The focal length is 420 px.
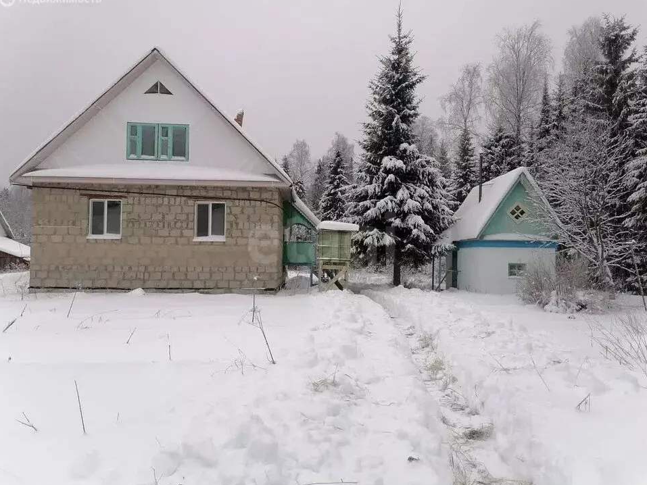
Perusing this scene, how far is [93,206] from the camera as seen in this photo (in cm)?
1371

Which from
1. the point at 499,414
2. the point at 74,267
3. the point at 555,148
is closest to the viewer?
the point at 499,414

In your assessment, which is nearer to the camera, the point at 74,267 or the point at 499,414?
the point at 499,414

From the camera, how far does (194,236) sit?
13.7 m

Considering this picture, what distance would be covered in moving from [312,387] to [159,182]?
1089cm

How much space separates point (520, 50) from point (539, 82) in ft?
13.0

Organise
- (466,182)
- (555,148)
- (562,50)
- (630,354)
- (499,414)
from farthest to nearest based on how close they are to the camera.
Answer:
(466,182) → (562,50) → (555,148) → (630,354) → (499,414)

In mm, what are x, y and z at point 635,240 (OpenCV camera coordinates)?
(12639, -67, 16924)

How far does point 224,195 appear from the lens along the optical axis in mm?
13781

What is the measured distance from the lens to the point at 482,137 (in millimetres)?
29426

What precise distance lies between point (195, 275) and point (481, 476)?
464 inches

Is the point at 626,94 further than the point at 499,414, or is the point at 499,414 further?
the point at 626,94

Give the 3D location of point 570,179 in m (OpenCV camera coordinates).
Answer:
(9.52, -2.43, 16.10)

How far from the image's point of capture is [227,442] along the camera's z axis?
9.83ft

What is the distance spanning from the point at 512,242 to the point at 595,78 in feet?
34.4

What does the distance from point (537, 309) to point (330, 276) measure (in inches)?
306

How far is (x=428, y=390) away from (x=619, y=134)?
20.1 metres

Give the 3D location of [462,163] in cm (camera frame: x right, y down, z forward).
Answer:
(1024, -579, 3076)

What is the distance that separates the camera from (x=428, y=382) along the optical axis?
549 cm

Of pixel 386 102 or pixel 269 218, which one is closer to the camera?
pixel 269 218

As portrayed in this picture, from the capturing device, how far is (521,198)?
19.5 m

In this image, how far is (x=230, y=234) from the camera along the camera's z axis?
45.1 feet

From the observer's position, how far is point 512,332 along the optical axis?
7685 mm
